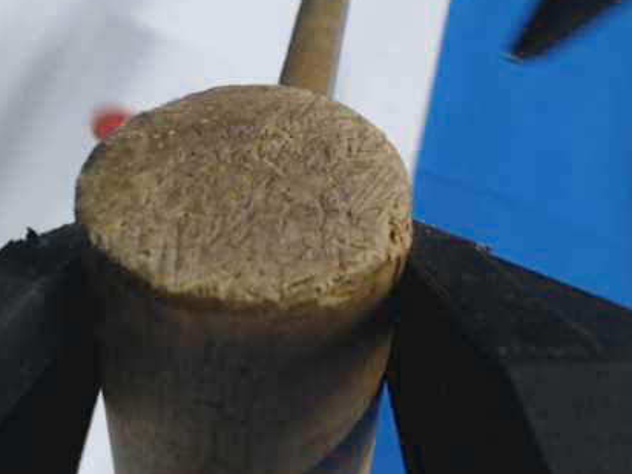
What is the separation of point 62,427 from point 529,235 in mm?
303

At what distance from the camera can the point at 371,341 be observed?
11.8cm

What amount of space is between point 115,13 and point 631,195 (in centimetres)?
23.6

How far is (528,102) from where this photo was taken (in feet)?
1.461

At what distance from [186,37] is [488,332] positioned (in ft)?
0.996

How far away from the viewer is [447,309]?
10.9 centimetres

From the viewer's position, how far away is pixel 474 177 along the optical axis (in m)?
0.410

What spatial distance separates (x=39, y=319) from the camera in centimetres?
11.2

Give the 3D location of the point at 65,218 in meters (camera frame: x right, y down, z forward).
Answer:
(-0.079, -0.006, 0.302)

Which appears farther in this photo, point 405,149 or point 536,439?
point 405,149

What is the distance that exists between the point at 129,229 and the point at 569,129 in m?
0.365

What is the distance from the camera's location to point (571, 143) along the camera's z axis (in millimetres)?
442

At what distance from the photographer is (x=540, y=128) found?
0.440 m

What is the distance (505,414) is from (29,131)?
0.251m

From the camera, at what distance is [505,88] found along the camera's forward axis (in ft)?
1.458

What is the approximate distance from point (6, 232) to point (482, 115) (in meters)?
0.222

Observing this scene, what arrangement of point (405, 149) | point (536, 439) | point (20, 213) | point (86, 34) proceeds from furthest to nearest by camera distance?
point (405, 149) > point (86, 34) > point (20, 213) > point (536, 439)

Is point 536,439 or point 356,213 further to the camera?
point 356,213

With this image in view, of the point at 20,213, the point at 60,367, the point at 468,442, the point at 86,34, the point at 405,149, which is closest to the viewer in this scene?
the point at 468,442

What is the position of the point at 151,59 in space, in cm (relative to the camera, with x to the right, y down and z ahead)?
(-5.9, -6.4, 34.7)

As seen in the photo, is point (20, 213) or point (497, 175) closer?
point (20, 213)

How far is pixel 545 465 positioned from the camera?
8.7 cm

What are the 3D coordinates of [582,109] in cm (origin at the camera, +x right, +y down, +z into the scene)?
(12.2, -5.9, 45.6)
